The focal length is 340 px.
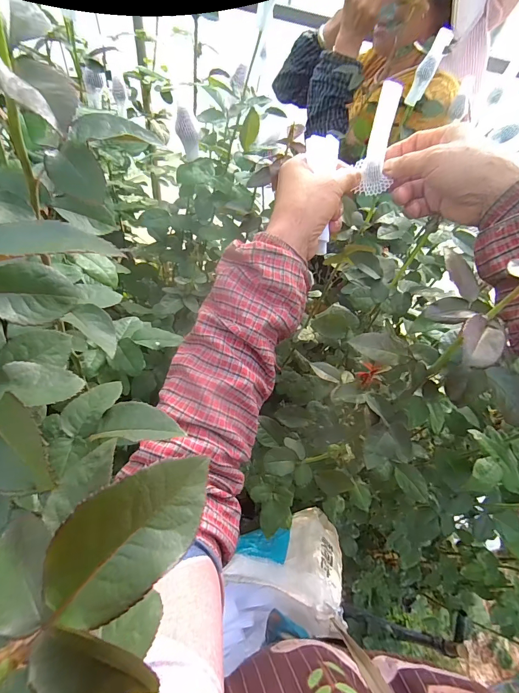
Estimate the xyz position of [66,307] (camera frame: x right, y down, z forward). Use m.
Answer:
(-0.083, -0.017, 0.147)

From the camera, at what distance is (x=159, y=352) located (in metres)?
0.32

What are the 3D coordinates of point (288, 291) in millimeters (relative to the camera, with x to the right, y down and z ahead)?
(25, -48, 298)

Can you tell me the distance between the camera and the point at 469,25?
68.3cm

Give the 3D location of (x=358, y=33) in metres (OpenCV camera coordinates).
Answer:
(0.191, -0.602, 0.652)

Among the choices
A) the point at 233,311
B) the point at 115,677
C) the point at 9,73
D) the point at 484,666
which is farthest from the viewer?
the point at 484,666

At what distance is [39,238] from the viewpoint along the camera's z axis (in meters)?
0.12

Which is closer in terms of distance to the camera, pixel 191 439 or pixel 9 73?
pixel 9 73

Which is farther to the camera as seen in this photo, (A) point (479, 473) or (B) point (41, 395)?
(A) point (479, 473)

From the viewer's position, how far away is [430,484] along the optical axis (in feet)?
1.55

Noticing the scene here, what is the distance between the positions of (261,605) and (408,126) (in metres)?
0.92

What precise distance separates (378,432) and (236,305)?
7.02 inches

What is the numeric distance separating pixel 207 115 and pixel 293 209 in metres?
0.30

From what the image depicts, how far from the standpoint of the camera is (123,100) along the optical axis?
24.65 inches

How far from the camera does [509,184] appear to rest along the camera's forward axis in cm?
27.5

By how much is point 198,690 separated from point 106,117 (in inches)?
12.00

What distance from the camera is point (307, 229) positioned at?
0.31m

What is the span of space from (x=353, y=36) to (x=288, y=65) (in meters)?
0.29

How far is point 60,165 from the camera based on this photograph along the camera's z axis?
0.17 metres

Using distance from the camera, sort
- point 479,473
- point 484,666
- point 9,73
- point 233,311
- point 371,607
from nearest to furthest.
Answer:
point 9,73 < point 233,311 < point 479,473 < point 371,607 < point 484,666

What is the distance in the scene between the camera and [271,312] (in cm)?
29.5

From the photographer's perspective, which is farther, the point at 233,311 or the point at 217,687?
the point at 233,311

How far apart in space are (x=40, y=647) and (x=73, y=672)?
0.01 metres
